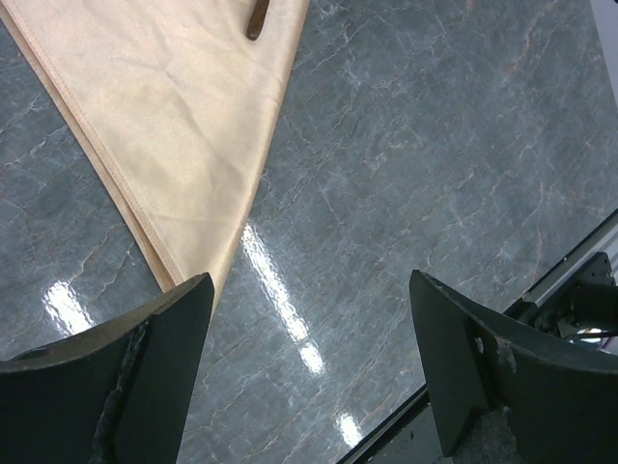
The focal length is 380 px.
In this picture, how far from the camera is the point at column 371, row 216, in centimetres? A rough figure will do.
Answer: Around 39 cm.
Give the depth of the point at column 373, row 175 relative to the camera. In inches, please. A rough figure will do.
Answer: Around 15 in.
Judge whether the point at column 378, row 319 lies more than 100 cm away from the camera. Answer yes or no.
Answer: No.
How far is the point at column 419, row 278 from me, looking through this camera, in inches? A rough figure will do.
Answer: Around 5 in.
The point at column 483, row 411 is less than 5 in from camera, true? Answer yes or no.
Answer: Yes.
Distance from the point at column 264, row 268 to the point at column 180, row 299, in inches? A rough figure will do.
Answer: Around 9 in.
